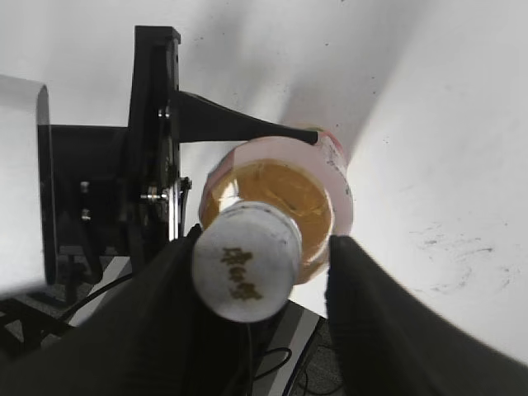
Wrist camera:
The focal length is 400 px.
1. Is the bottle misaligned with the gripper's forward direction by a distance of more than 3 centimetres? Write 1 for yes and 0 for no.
0
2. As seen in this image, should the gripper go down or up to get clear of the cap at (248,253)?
down
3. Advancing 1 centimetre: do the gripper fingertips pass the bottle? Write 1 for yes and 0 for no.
0
